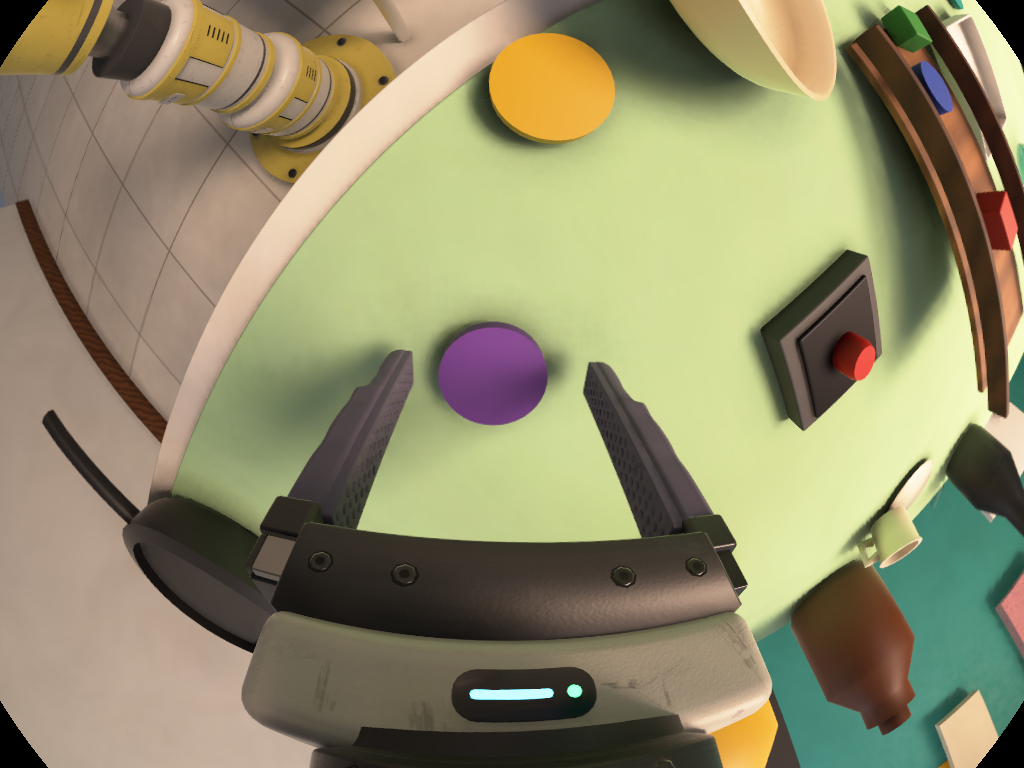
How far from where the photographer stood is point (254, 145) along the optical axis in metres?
0.634

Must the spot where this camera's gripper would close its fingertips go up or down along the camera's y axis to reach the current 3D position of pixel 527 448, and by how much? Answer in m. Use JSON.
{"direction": "down", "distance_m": 0.045}

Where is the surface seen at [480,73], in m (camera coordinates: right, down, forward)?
(-0.014, -0.142, 0.123)

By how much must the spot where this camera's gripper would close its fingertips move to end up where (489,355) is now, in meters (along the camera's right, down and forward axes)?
(-0.005, -0.008, 0.004)

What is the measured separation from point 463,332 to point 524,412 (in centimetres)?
5.2

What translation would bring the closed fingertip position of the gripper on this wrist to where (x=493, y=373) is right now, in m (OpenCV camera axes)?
(-0.004, 0.001, 0.009)

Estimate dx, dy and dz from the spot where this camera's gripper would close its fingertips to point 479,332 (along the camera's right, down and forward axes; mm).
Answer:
(-10, -18, -1)

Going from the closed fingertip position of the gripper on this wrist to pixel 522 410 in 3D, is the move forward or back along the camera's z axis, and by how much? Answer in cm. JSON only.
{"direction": "forward", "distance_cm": 1.9}

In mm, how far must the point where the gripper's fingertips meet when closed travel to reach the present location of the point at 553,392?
44

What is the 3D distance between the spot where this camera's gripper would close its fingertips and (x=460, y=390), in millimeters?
25

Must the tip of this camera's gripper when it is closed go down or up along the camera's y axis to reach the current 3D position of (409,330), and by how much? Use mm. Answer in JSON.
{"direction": "up", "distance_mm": 22}

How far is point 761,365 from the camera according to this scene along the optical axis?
198 millimetres

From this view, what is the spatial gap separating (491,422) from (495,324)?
2.06 inches

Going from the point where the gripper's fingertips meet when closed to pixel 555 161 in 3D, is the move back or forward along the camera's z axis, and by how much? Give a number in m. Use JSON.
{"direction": "back", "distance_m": 0.023}

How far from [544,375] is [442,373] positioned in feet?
0.164

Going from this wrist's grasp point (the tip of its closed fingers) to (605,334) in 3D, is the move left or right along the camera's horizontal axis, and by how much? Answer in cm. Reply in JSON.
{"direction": "right", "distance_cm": 5.5}

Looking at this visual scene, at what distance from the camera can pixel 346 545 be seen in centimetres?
5.5

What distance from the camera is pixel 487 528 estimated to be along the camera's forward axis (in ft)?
0.822

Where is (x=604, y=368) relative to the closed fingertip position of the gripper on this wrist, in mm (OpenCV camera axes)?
(47, -1, -9)

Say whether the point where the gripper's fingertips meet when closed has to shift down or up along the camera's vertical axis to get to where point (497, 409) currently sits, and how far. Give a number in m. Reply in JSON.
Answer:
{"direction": "down", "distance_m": 0.019}
